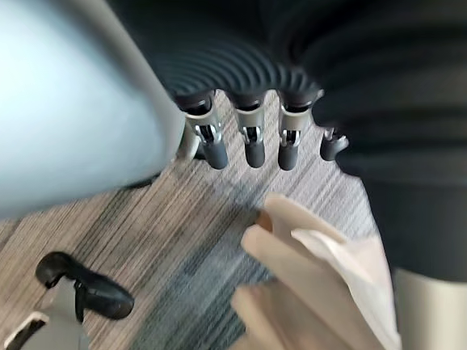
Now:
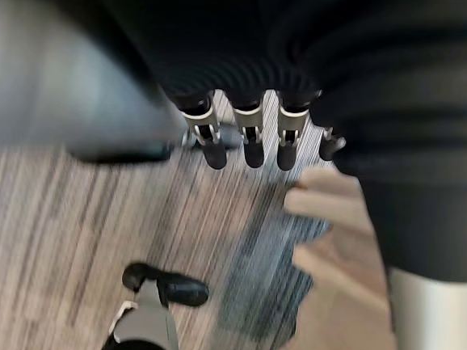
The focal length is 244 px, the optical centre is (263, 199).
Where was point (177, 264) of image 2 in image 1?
[107, 266]
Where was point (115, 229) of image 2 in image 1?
[47, 208]
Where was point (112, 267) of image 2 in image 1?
[30, 250]
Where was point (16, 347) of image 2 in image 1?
out of view
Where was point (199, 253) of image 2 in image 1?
[136, 259]
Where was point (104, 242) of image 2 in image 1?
[30, 219]
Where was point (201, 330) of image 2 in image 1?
[112, 346]
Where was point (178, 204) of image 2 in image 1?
[130, 201]
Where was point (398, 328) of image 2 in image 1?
on the gripper
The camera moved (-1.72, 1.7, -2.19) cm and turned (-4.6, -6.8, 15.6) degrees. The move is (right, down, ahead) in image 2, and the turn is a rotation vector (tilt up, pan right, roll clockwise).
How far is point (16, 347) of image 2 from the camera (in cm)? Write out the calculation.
Same point in image 1: out of view, so can't triangulate
Depth by eye ~ 58.2 cm
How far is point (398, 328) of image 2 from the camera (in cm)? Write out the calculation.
Same point in image 1: it moves with the camera, so can't triangulate
Depth by eye ~ 6.9 cm
